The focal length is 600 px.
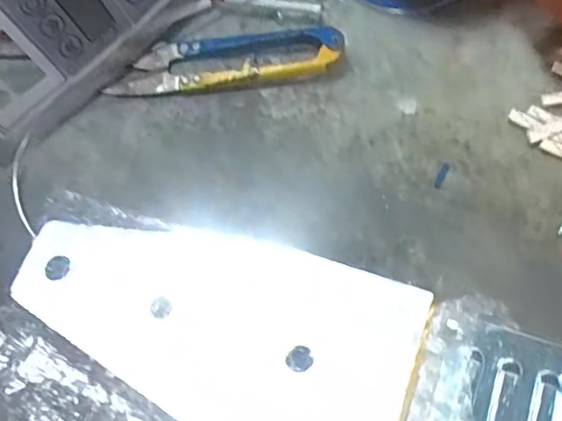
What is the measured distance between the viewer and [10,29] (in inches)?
8.41

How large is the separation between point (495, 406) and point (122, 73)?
7.32 inches

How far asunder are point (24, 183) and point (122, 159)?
37 millimetres

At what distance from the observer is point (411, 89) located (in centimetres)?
24.0

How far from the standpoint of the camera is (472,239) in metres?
0.218

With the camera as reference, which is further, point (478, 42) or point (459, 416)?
point (478, 42)

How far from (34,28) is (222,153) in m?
0.080

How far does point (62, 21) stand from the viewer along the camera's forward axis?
8.70 inches

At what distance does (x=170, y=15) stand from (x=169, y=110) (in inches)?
1.55

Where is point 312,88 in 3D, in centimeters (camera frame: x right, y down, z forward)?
(1.3, -5.0, 24.4)

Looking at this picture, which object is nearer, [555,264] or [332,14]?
[555,264]

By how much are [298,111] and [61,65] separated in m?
0.092

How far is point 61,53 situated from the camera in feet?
0.746

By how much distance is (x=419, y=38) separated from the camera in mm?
248

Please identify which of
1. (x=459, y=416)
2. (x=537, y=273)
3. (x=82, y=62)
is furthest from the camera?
(x=82, y=62)

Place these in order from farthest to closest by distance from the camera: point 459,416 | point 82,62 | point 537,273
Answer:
point 82,62 → point 537,273 → point 459,416

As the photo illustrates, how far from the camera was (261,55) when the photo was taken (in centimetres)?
24.8

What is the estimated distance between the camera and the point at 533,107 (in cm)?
23.0

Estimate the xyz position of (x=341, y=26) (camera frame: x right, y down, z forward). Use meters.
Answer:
(0.026, -0.078, 0.252)

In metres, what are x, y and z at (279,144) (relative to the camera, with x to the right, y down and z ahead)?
(-0.001, -0.026, 0.235)

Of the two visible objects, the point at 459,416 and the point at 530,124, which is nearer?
the point at 459,416

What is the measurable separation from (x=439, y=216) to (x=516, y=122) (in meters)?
0.050

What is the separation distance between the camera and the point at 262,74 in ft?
0.779
